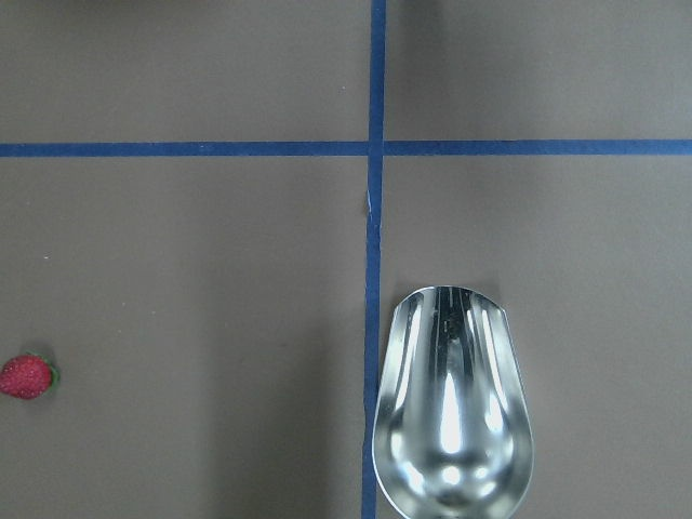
The metal scoop at <452, 404> has a depth from the camera of 0.317 m.
In camera coordinates, the strawberry at <27, 376> has a depth of 0.345 m.
distance from the metal scoop at <452, 404> to the strawberry at <27, 376> is roughly 0.290 m
The distance from the camera to pixel <186, 283> comes out to 0.358 m.
The vector from pixel <440, 345> to pixel <186, 283> has a length of 0.183 m.
